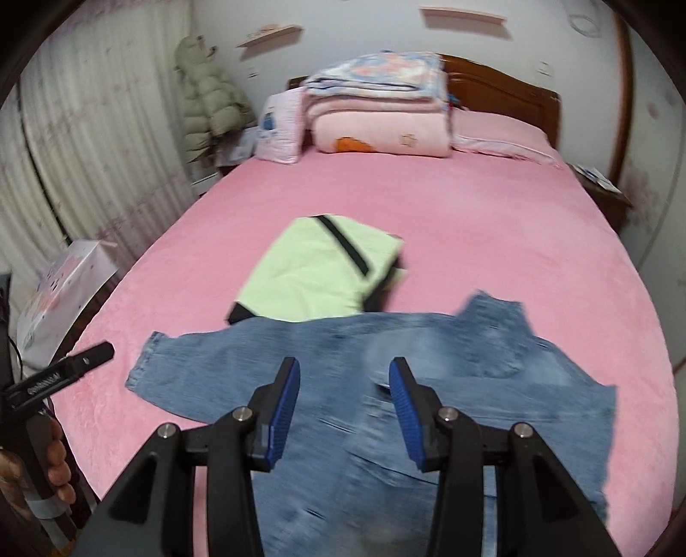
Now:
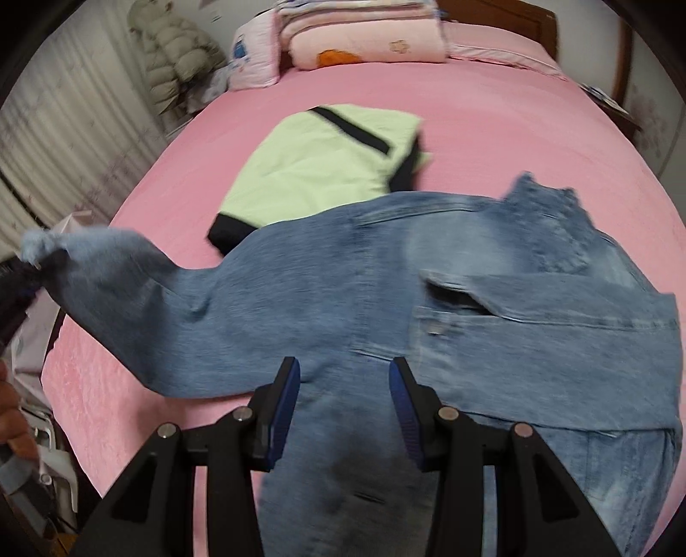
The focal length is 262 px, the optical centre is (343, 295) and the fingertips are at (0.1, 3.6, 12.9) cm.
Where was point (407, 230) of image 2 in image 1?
[369, 342]
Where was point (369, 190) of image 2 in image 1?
[347, 306]
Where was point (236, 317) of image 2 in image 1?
[241, 378]
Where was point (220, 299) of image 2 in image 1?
[231, 361]
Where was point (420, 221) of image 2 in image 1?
[380, 335]
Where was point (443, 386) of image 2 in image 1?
[373, 450]
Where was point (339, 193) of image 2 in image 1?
[326, 303]
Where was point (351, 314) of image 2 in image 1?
[320, 394]
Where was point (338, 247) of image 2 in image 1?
[319, 348]
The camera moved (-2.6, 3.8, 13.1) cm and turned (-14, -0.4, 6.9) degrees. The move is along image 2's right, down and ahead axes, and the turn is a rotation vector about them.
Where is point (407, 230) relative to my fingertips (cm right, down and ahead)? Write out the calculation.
In image 1: (369, 342)
Lens distortion: small
With the camera's turn undone = (369, 342) rotated by (14, 0.4, -6.9) degrees = (372, 274)
Disparity in y = 274 - 230 = 44 px
Pixels from centre = 274 - 295 = -21 px
Depth = (focal length * move down - pixels from centre * move ahead) / disparity = (262 * 3.8 - (-21) * 13.1) / 44 = (995.6 - (-275.1)) / 44 = 1270.7 / 44 = 28.9 cm
Right of the camera ≈ 7.3 cm
Down from the camera ≈ -7.5 cm
Offset = (right, down, depth) - fingertips = (7.3, -7.5, 28.9) - (0.1, 3.6, 12.9) = (7.2, -11.1, 16.0) cm
Would the fingertips close on that exact spot? no
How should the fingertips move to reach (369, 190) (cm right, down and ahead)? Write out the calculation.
In image 1: (347, 306)
Lens distortion: too large to triangulate
Depth by eye ≈ 30.0 cm
Right of the camera ≈ 3.1 cm
Down from the camera ≈ -12.9 cm
Offset = (right, down, depth) - fingertips = (3.1, -12.9, 30.0) - (0.1, 3.6, 12.9) = (3.0, -16.5, 17.1) cm
Would the fingertips close on that exact spot? no
